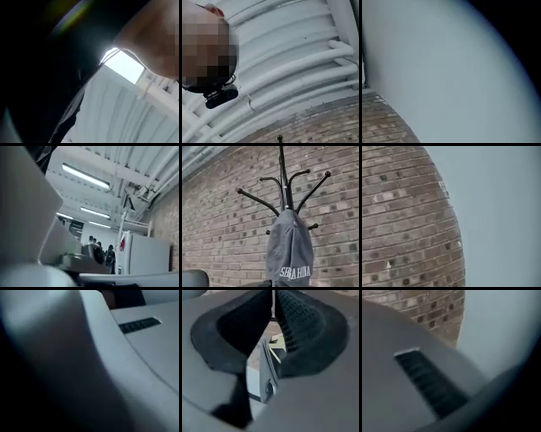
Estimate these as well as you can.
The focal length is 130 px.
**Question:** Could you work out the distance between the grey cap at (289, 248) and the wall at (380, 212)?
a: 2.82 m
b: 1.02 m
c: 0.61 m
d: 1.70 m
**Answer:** c

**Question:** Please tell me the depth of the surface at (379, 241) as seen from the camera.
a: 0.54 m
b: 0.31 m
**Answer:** a

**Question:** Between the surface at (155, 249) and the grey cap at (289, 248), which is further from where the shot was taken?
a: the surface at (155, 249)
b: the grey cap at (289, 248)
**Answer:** a

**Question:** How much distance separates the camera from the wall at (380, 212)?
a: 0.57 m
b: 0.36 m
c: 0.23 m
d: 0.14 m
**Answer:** a

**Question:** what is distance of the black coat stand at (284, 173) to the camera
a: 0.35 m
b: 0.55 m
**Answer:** b

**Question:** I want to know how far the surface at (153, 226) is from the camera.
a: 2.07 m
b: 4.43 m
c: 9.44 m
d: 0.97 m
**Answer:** a

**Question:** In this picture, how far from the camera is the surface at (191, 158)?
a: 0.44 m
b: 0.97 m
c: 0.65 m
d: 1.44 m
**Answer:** d

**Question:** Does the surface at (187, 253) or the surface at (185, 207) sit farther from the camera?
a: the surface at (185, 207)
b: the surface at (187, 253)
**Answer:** a

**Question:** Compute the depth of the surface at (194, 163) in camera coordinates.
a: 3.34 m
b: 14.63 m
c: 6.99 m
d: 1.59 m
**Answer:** d

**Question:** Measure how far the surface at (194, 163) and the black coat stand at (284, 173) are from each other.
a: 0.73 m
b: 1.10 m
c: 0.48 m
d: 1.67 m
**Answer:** d

